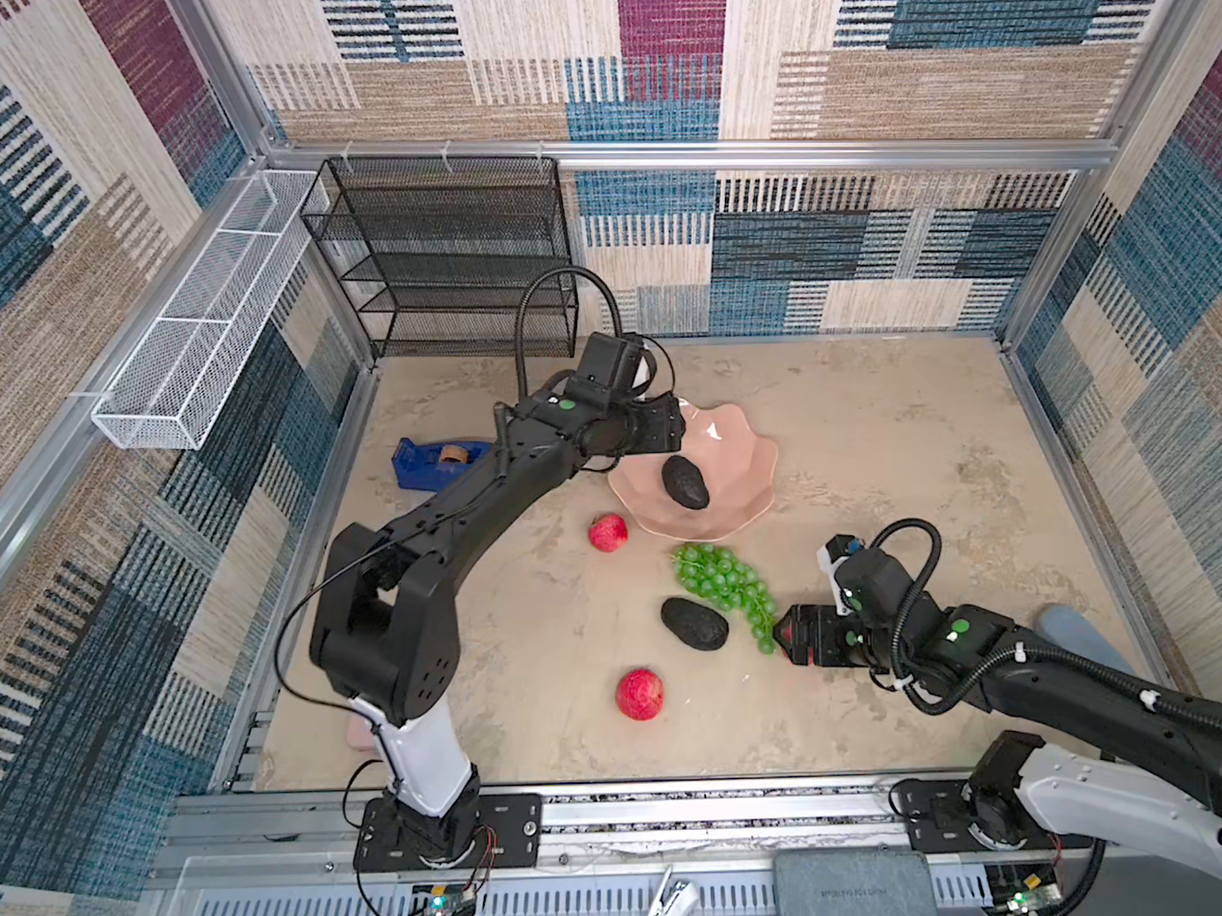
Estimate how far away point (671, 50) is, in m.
0.870
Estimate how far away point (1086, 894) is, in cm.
70.4
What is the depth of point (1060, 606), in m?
0.909
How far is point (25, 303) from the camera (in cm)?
60.3
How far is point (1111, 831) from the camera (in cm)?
56.6
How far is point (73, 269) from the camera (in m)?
0.653
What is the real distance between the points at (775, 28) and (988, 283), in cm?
61.0
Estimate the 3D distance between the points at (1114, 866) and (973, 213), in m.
0.883
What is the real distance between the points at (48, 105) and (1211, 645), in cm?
138.7
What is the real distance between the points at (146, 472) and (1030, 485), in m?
1.174
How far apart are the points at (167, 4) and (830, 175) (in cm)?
87.6
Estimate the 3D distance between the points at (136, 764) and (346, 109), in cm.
82.3
